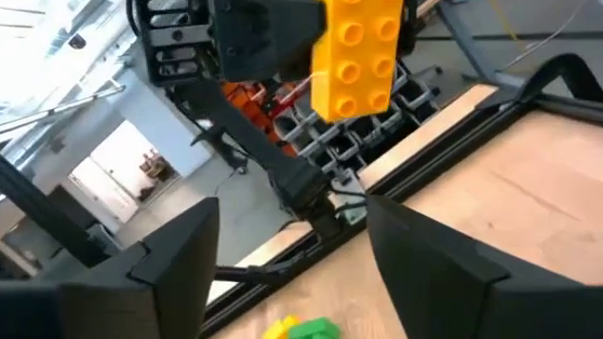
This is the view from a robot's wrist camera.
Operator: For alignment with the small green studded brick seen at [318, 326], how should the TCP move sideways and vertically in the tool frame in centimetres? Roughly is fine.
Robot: right 7 centimetres / down 32 centimetres
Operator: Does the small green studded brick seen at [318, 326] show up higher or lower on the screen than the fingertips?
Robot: lower
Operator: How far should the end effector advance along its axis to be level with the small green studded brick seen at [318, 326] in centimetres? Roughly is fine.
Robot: 25 centimetres
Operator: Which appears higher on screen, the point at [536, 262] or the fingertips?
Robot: the fingertips
